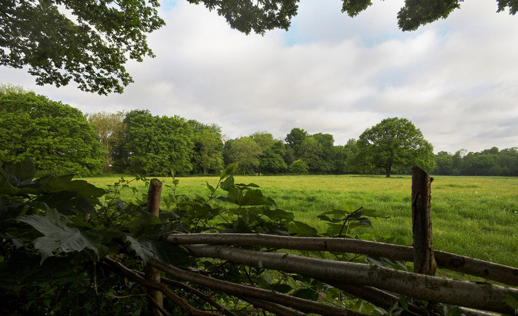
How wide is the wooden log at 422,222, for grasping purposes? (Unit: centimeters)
6.9cm
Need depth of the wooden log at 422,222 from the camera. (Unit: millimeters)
924mm
